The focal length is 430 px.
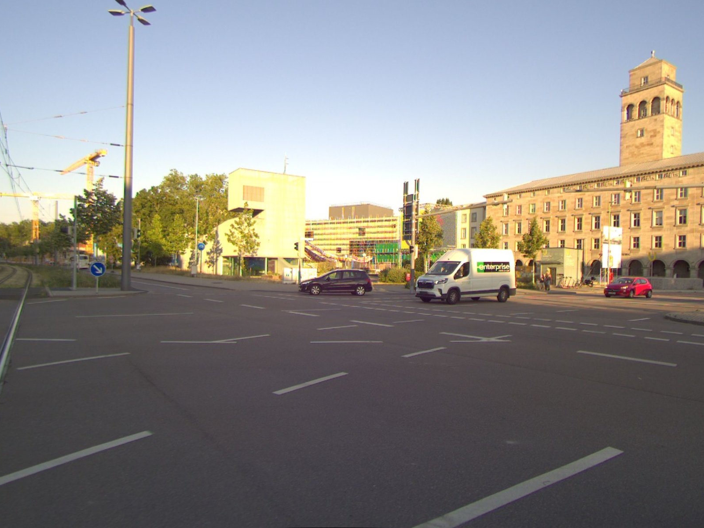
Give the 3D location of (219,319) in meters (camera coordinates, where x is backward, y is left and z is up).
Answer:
(-11.52, 3.56, -1.44)

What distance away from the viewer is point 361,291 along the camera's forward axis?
26.1m

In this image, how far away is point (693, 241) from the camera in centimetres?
7570

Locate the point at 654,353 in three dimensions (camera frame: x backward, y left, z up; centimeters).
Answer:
(-856, -581, -166)

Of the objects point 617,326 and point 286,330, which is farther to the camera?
point 617,326

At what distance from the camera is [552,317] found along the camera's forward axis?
15055 mm

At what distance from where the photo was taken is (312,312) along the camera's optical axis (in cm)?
1453

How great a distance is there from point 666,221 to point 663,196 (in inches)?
164

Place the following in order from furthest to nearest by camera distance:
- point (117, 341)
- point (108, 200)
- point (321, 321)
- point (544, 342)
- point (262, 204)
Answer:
point (262, 204), point (108, 200), point (321, 321), point (544, 342), point (117, 341)

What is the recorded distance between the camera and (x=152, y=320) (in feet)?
36.1

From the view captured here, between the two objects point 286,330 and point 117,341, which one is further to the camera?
point 286,330

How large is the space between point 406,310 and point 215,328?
804 centimetres

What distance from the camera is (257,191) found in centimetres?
5646

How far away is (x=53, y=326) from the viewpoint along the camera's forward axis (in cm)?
926

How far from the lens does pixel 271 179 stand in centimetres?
5758

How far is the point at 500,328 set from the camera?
11.7 meters

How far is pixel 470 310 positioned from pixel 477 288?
17.5 feet

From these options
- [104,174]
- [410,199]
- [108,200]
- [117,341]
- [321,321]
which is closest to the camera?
[117,341]

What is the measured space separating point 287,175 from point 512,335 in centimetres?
5149

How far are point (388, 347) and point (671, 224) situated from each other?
89.5 metres

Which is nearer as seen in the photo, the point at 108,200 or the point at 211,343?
the point at 211,343

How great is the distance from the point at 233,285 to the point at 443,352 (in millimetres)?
25551

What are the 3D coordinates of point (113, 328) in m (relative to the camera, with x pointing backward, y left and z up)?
(-9.32, 5.25, -1.37)
